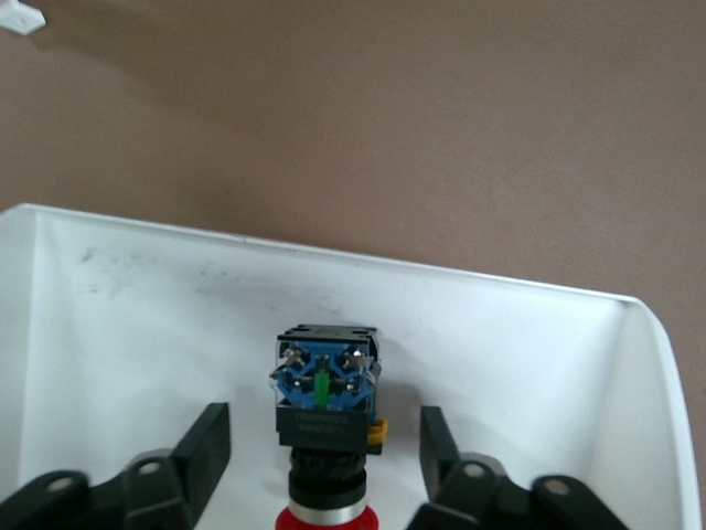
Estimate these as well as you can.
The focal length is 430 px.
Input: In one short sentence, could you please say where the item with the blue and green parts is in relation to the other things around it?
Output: It is in the white container, between the two black gripper fingers.
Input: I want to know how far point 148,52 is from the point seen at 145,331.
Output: Approx. 23.7 centimeters
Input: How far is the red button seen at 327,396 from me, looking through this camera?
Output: Approx. 14.8 centimeters
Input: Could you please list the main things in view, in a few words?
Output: White bin, push-button switch, black gripper fingers, brown surface
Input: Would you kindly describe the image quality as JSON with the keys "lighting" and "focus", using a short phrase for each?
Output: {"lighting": "soft and somewhat dim", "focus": "slightly soft"}
